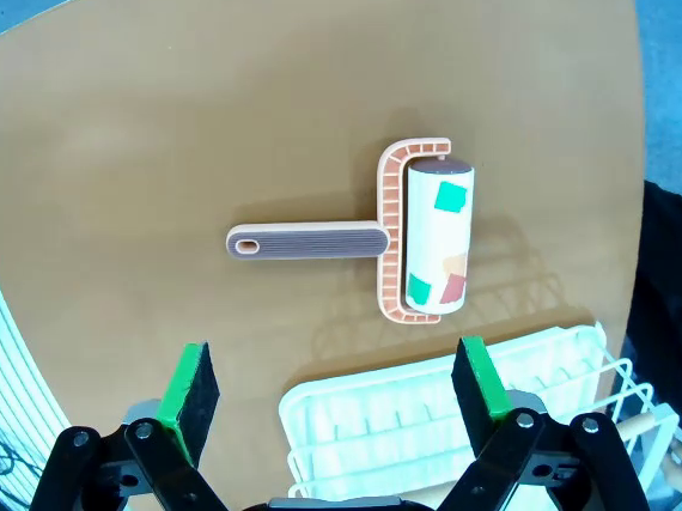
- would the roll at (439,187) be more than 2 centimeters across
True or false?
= True.
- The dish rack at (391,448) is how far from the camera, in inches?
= 15.2
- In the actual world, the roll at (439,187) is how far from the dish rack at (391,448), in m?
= 0.270
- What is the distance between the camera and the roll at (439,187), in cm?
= 26.0
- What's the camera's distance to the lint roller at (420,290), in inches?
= 11.5
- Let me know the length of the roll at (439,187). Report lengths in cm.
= 10.8
